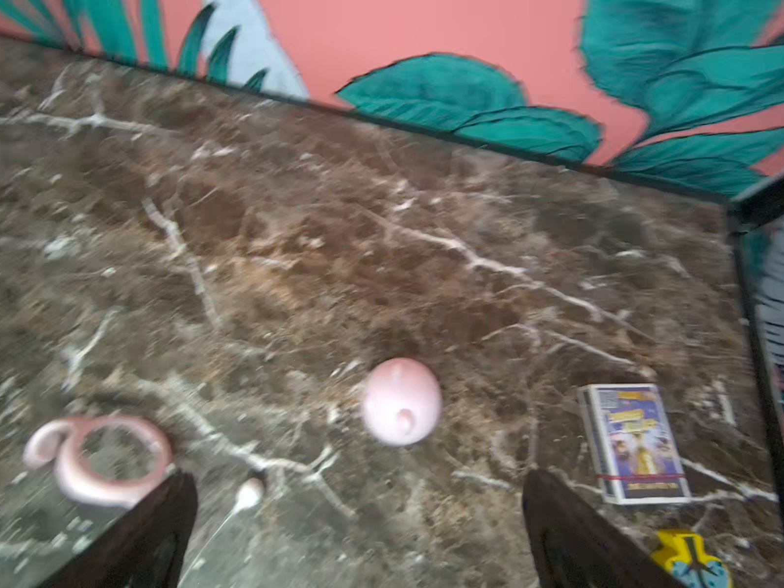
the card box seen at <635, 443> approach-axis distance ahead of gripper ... 13.9 cm.
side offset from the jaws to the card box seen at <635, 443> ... Right by 23.8 cm.
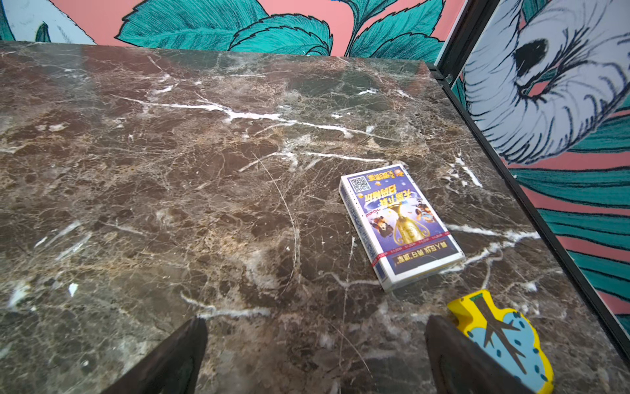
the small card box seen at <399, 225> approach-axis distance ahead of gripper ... 7.9 cm.
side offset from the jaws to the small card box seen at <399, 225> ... Right by 6.5 cm.
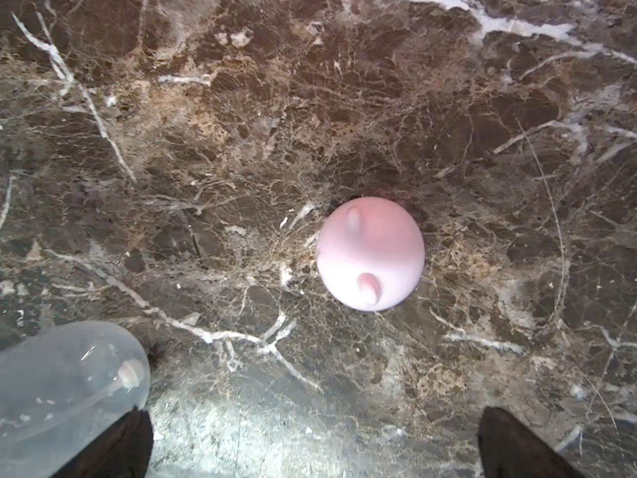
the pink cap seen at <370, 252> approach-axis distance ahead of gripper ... 9.2 cm.
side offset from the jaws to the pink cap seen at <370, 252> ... Right by 3.1 cm.
